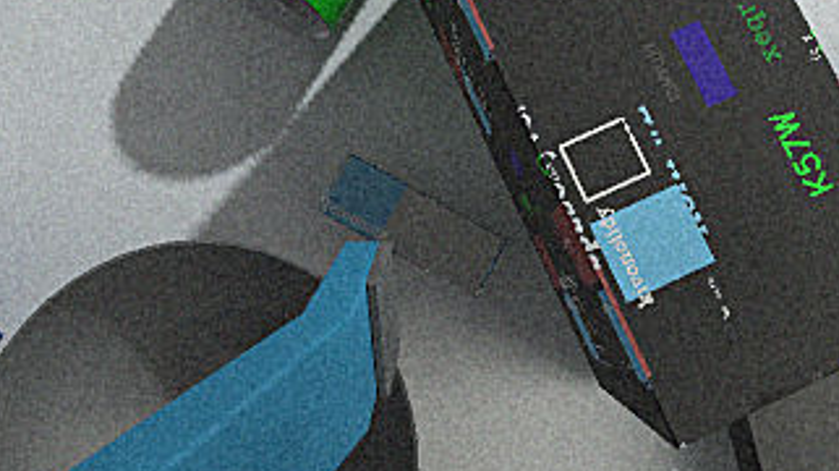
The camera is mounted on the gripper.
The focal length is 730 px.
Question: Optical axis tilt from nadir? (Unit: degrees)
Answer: 8°

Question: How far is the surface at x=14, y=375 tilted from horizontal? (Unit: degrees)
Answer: 69°

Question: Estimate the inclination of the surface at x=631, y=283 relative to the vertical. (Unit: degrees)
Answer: 90°

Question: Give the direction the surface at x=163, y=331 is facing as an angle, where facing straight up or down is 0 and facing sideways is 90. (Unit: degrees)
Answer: 50°

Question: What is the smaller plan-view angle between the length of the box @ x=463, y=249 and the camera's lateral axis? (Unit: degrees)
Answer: 30°

